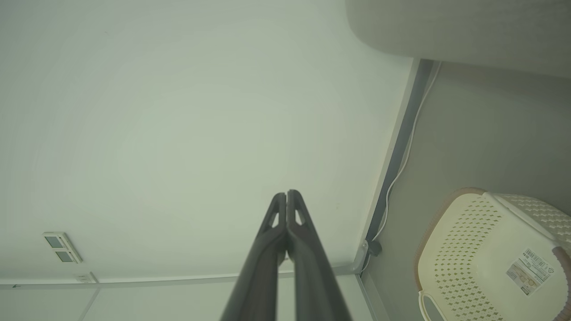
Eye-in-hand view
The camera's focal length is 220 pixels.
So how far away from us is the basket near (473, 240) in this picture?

0.493m

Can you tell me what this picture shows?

A dark two-fingered gripper points into a room with a plain pale wall, a grey floor, a cable running along the wall's base and a cream perforated basket, all seen from a tilted angle.

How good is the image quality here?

The picture looks hazy and low in contrast, with a slight greenish tint.

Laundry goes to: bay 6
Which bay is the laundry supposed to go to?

The laundry should go to bay 6.

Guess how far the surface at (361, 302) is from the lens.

0.984m

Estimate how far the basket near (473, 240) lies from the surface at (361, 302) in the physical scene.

0.657m

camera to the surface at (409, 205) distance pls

0.793m

